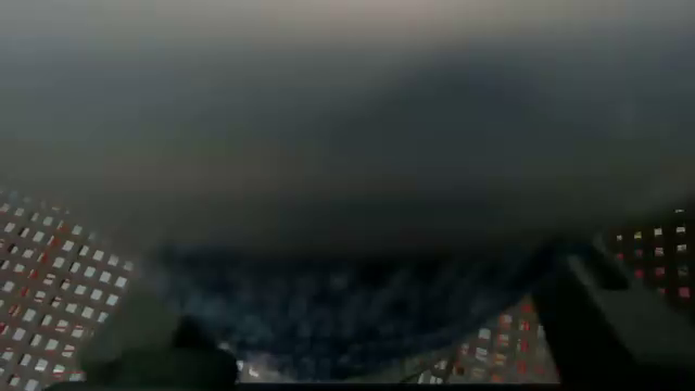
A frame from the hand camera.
The picture puts pixel (61, 272) at a depth of 23 centimeters.
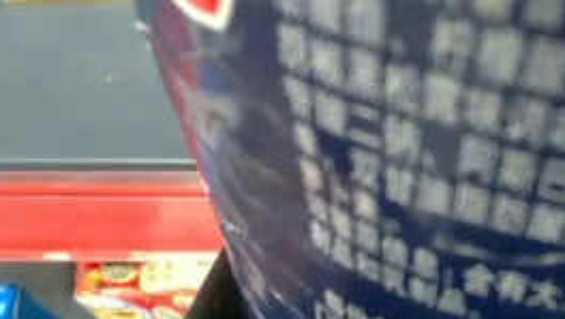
The picture puts pixel (480, 253) at a depth of 4 centimeters.
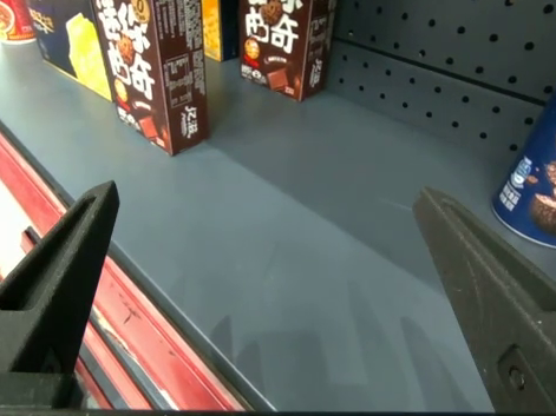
The picture puts pixel (519, 46) at a depth of 31 centimeters.
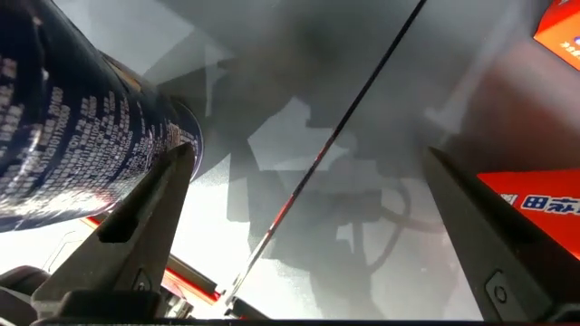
The picture puts pixel (382, 221) at a depth of 20 centimeters.
